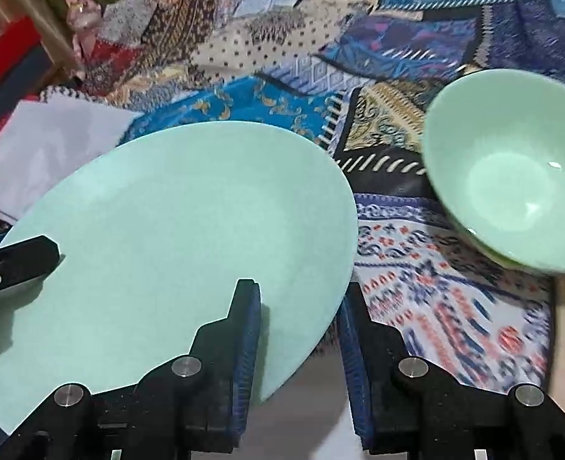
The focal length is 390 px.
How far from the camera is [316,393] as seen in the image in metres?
0.180

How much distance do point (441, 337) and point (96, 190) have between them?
0.189 metres

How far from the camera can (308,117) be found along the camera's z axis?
0.317m

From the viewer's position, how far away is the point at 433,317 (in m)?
0.183

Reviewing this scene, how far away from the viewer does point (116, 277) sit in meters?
0.155

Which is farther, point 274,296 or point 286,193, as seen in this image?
point 286,193

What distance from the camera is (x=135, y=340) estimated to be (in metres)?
0.137

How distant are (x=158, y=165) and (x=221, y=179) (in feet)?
0.127

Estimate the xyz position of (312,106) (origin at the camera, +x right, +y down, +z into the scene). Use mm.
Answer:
(25, -105, 321)

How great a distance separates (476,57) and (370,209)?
0.763 ft

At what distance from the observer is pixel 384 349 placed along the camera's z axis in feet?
0.287

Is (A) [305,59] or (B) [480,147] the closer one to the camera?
(B) [480,147]

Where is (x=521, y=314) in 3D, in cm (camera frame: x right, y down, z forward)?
(12.7, 4.7, 17.6)

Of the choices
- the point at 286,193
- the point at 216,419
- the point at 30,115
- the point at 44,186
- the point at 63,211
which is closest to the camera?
the point at 216,419

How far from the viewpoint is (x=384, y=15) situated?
52.0 centimetres

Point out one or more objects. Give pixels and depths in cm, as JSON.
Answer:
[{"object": "green bowl", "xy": [533, 186], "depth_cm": 21.8}]

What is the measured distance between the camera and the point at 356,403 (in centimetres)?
7.8

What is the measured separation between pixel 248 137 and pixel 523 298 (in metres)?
0.170
